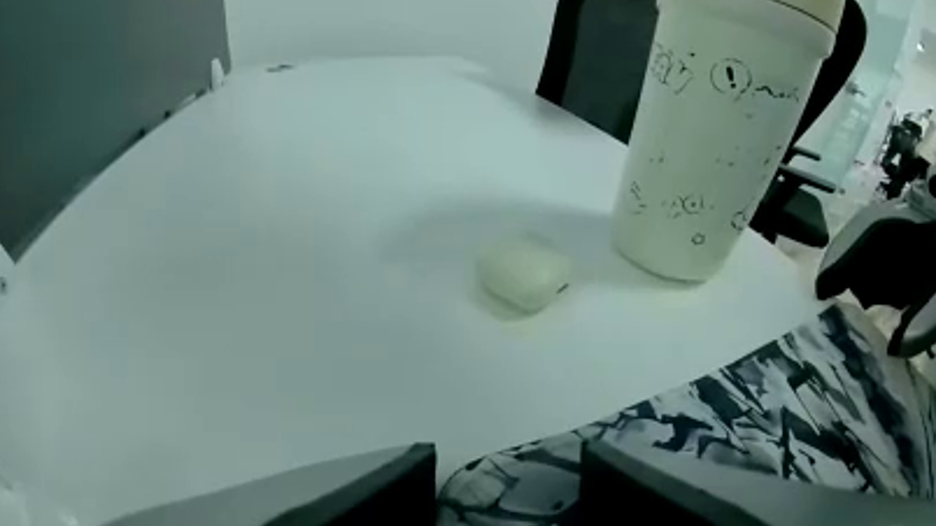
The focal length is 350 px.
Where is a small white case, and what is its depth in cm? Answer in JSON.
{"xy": [522, 271], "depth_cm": 16.5}
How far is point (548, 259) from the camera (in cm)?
17.1
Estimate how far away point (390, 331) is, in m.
0.146
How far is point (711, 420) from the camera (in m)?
0.129
